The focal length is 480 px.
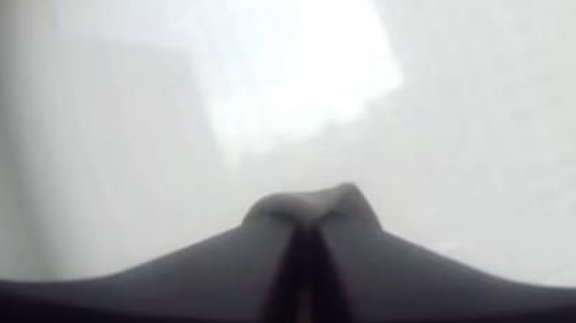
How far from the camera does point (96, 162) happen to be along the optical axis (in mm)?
817

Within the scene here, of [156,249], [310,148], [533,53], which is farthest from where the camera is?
[156,249]

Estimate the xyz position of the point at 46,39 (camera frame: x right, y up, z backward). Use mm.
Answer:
(-466, 219, -815)

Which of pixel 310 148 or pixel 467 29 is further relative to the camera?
pixel 310 148

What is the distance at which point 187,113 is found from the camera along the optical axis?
2.445 feet

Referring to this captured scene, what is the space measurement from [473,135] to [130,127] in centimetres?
54.5

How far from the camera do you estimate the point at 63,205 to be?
2.830 ft

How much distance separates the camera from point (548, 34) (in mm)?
568

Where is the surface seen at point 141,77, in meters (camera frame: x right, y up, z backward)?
(-0.244, 0.135, -0.760)

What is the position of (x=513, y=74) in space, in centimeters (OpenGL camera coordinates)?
(30.7, 11.2, -59.3)

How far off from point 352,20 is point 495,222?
35.4 centimetres

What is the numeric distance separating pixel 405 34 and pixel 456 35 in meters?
0.072

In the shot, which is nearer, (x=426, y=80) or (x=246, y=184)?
(x=426, y=80)

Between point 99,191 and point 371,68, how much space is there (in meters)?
0.526

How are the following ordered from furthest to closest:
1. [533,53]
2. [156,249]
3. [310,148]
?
1. [156,249]
2. [310,148]
3. [533,53]

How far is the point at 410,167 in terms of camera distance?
658 millimetres

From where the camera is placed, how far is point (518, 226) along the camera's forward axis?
626mm

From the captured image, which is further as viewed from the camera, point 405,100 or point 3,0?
point 3,0

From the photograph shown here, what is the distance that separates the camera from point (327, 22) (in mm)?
657

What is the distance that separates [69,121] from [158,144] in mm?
205

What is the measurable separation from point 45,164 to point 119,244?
0.221 m

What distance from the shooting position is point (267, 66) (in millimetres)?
694

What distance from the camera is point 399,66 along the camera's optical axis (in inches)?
25.13
